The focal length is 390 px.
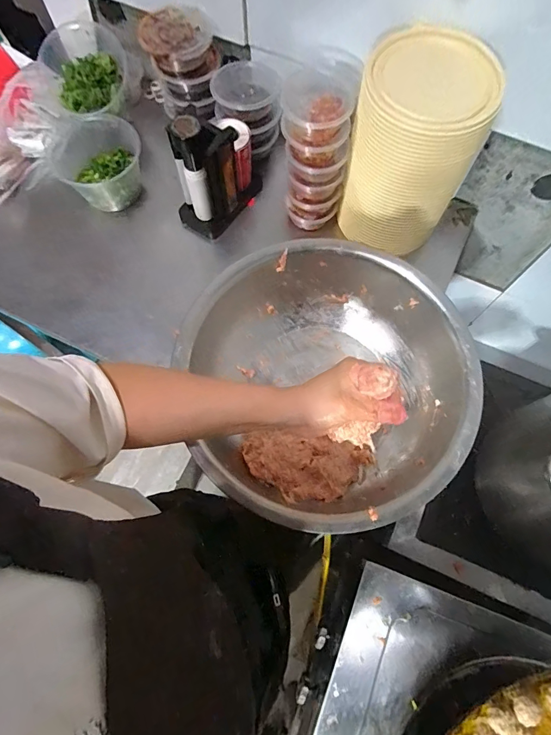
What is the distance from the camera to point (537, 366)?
3.075 feet

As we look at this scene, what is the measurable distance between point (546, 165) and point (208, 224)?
53.3cm

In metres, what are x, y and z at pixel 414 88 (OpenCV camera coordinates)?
(0.173, -0.341, 0.505)

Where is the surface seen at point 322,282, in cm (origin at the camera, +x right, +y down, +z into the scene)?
(7.1, -12.3, 58.4)

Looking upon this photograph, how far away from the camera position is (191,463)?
1.240m

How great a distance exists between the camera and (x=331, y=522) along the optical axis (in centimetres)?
41.9

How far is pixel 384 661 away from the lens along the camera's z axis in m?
0.528

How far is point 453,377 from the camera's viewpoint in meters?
0.498

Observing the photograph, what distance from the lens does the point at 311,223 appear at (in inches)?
26.02

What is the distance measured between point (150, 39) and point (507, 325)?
0.878 metres

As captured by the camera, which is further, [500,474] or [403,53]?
[500,474]

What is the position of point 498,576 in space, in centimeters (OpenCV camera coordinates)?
(49.0, 46.1, 79.7)

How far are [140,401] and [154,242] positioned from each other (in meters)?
0.415

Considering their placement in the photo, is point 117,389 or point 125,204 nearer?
point 117,389

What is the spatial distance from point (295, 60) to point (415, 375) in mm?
500

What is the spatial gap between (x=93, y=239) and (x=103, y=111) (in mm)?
198

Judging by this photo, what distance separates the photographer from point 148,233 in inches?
27.04

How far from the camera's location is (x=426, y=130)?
0.489 m

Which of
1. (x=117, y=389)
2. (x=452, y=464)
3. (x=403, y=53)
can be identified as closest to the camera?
(x=117, y=389)

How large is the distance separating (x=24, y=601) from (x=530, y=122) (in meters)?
0.779

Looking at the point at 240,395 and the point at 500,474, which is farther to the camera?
the point at 500,474

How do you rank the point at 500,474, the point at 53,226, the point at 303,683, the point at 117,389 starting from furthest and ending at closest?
the point at 500,474 → the point at 53,226 → the point at 303,683 → the point at 117,389

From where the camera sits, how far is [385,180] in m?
0.560
